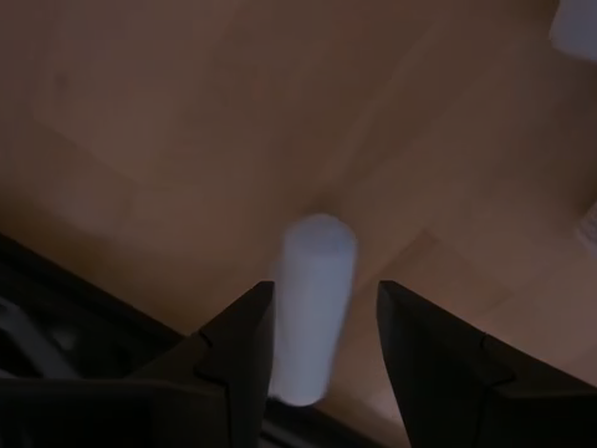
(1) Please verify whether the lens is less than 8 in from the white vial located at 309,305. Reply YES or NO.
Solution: YES
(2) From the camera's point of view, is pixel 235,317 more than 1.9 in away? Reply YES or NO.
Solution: YES
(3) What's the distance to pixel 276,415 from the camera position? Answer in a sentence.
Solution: Pixel 276,415 has a depth from the camera of 6.8 in.
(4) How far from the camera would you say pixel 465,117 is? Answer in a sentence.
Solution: Pixel 465,117 appears at a camera distance of 4.9 in.
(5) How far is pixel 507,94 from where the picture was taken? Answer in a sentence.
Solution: In this image, the depth of pixel 507,94 is roughly 4.8 in.
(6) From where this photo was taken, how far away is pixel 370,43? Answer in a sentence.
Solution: The camera sees pixel 370,43 at a depth of 4.5 in.
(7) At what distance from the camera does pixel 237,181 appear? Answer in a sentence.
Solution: Pixel 237,181 is at a depth of 5.3 in.
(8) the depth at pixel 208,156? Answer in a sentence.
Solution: Relative to the camera, pixel 208,156 sits at a depth of 5.1 in.
